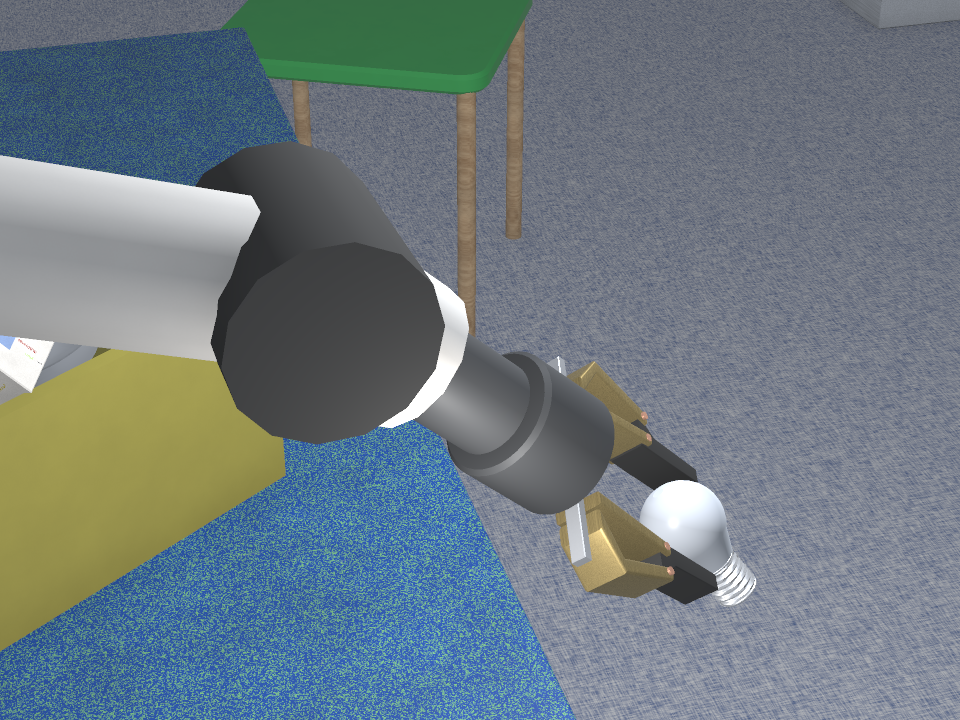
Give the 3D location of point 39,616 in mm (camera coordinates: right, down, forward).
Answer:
(-296, 172, 1133)

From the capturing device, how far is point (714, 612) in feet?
6.968

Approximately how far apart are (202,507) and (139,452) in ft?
0.292

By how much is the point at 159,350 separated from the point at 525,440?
0.190 m

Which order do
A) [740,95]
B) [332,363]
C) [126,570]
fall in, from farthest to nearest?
[740,95] → [126,570] → [332,363]

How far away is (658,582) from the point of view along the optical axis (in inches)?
34.39

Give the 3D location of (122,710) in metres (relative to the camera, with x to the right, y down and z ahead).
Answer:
(-0.227, 0.222, 1.069)

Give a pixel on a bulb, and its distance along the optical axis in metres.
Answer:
(699,535), 0.925 metres

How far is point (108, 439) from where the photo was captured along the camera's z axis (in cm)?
112.5

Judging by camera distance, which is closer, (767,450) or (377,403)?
(377,403)

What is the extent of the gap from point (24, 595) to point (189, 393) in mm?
175

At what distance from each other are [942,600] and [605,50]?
1908 mm

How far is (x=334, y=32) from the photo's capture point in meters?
2.565

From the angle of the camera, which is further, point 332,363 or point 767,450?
point 767,450

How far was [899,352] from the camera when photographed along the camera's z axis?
104.59 inches

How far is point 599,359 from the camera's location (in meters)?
2.637

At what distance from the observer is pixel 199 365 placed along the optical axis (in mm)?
1169

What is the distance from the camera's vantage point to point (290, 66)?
2.465 meters
